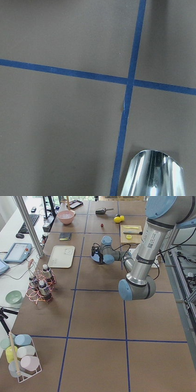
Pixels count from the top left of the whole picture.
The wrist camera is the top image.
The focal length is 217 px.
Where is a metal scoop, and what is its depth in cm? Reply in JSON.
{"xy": [154, 174], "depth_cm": 30.4}
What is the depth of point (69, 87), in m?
0.337
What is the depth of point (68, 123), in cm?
33.1
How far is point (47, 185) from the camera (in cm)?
32.2
